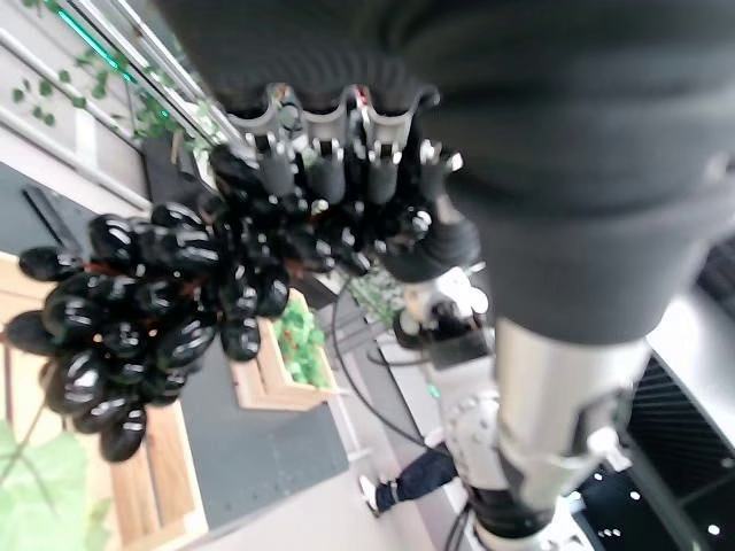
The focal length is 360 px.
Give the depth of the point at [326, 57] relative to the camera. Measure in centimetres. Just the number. 7.6
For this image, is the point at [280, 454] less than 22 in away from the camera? no
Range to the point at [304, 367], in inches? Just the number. 37.6
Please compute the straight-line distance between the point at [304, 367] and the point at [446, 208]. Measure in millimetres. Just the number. 836
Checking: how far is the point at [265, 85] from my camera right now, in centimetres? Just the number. 9.2
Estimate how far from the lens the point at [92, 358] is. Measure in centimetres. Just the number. 14.4
